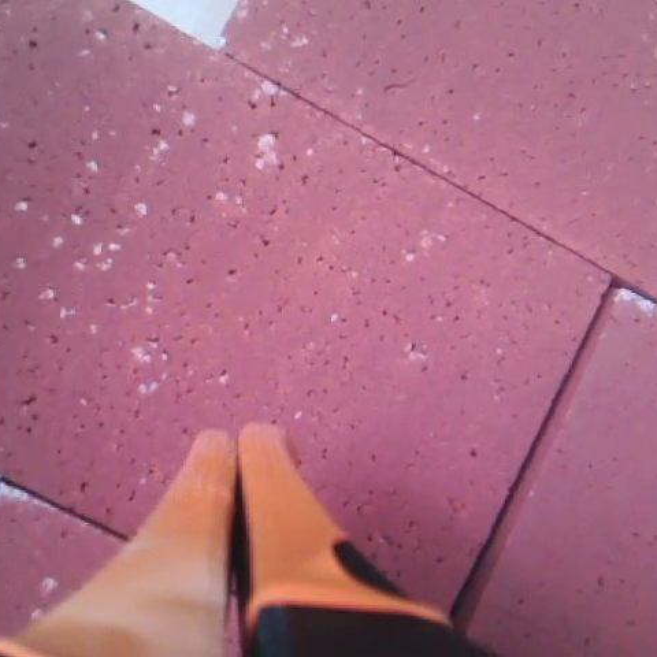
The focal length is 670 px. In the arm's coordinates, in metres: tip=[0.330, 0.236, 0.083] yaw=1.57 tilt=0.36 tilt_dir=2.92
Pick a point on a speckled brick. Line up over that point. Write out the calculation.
Speckled brick: at (589, 574)
Where the gripper would land: (221, 425)
Error right in the image ≈ 0.097 m
Error up in the image ≈ -0.039 m
Image right, in the arm's axes = (cos(yaw), sin(yaw)) = (cos(1.57), sin(1.57)) = (0.001, 1.000)
Image up, in the arm's axes = (-sin(yaw), cos(yaw)) = (-1.000, 0.001)
Move = error right · image right + error up · image up = 0.097 · (0.001, 1.000) + (-0.039) · (-1.000, 0.001) = (0.039, 0.097) m
Target = tip + move = (0.330, 0.236) + (0.039, 0.097) = (0.369, 0.333) m
Distance to move = √(0.039² + 0.097²) = 0.105 m
Lined up already (within 0.02 m)? 0.105 ≥ 0.02, so no
